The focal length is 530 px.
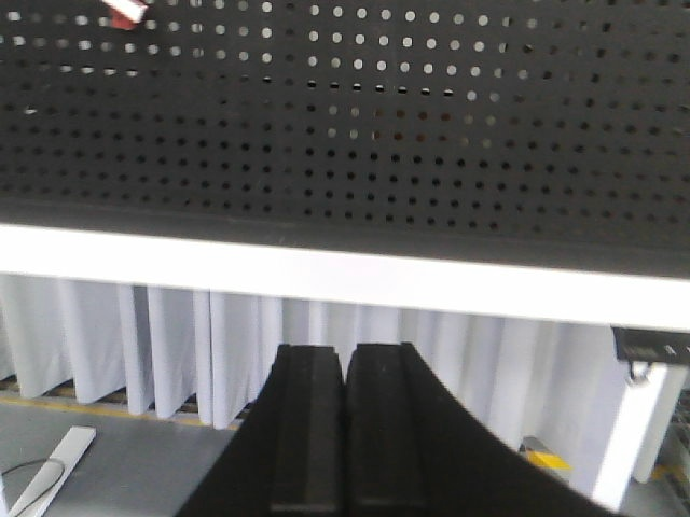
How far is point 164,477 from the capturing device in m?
1.229

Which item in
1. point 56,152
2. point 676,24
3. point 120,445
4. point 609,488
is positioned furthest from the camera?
point 120,445

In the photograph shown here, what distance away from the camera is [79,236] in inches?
16.93

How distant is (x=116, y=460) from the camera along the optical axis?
1.266 m

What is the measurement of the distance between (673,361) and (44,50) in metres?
0.513

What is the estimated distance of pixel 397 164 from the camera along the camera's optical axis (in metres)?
0.401

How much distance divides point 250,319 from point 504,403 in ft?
2.070

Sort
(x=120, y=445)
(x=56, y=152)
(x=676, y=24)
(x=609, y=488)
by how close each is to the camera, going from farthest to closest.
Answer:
(x=120, y=445)
(x=609, y=488)
(x=56, y=152)
(x=676, y=24)

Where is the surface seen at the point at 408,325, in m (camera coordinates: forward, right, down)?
(1.238, 0.149, 0.190)

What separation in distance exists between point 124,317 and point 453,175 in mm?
1061

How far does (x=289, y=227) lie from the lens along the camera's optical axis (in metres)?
0.426

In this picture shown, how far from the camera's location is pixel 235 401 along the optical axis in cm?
135.2

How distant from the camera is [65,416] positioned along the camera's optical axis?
138.2 centimetres

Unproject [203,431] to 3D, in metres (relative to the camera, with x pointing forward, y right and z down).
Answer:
(1.366, -0.357, 0.477)

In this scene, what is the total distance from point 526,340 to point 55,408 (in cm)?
119.9

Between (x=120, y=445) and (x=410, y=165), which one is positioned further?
(x=120, y=445)

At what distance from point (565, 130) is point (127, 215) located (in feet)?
1.121

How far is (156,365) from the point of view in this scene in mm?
1294

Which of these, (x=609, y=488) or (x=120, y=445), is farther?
(x=120, y=445)

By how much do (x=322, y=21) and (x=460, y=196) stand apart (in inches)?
6.38

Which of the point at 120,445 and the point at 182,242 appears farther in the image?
the point at 120,445

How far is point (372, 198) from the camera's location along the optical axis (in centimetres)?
41.8

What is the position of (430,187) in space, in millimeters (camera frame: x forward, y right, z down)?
(407, 66, -43)
